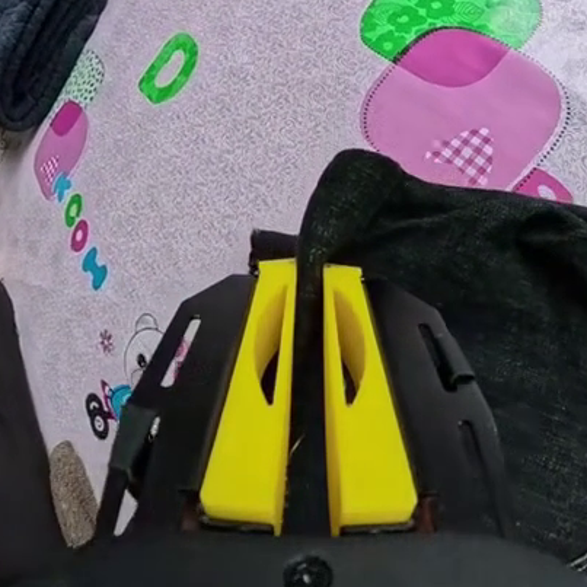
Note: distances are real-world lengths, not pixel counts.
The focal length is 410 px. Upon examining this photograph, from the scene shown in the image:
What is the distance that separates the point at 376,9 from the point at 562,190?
0.652 feet

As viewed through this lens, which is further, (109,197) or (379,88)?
(109,197)

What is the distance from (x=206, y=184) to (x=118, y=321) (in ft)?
0.506

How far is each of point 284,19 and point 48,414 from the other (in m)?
0.484

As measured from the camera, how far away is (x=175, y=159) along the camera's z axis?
13.81 inches

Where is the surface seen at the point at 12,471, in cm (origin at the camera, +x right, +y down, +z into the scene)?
(-29.4, 19.0, 35.2)

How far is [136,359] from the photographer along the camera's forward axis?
1.161 ft

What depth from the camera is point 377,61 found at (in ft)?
0.873

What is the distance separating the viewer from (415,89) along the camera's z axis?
0.252m

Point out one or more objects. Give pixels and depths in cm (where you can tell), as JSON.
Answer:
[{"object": "rolled dark blue towel", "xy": [37, 35], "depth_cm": 41.7}, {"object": "jeans", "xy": [539, 347]}]

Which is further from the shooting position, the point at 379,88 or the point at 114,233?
the point at 114,233

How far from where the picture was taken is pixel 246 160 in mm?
314

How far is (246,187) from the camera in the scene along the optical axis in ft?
1.021

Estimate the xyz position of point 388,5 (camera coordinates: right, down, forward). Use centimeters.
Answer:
(7.3, -22.3, 26.5)

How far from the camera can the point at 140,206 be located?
36.8 centimetres

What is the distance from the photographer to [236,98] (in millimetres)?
326

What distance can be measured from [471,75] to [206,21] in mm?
278

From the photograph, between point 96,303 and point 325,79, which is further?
point 96,303
